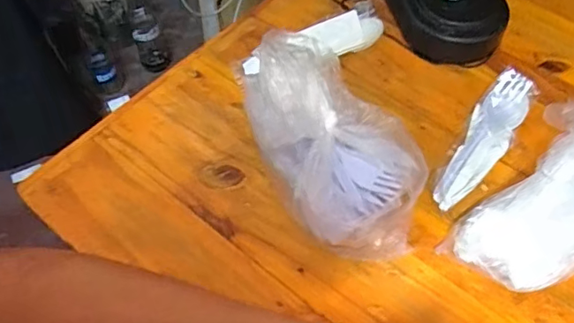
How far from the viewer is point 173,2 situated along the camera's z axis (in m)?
1.526

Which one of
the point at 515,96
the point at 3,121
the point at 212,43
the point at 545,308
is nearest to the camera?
the point at 545,308

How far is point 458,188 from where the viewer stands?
0.444m

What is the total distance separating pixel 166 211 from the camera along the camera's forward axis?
44.8cm

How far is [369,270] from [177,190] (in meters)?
0.177

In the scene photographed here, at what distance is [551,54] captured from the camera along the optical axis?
54.7 cm

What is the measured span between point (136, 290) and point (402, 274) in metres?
0.203

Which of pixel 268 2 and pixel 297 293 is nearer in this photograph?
pixel 297 293

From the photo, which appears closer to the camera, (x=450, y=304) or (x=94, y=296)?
(x=94, y=296)

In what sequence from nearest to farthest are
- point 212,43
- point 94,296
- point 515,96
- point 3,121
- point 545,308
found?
1. point 94,296
2. point 545,308
3. point 515,96
4. point 212,43
5. point 3,121

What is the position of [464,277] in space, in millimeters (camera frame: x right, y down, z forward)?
(139, 91, 415)

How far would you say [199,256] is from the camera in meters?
0.426

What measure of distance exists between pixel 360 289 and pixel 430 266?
6.0 cm

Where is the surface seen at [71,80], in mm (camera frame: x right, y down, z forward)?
(-538, -202, 1318)

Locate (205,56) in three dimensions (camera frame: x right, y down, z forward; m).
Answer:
(-0.085, -0.108, 0.546)

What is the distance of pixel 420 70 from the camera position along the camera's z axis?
53.9 centimetres

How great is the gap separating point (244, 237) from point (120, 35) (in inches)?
46.37

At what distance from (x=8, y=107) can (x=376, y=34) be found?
1089mm

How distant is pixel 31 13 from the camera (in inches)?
45.16

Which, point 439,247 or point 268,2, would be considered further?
point 268,2

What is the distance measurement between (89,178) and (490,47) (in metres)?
0.413

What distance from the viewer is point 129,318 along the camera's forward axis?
34.1cm

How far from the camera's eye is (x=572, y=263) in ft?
1.285
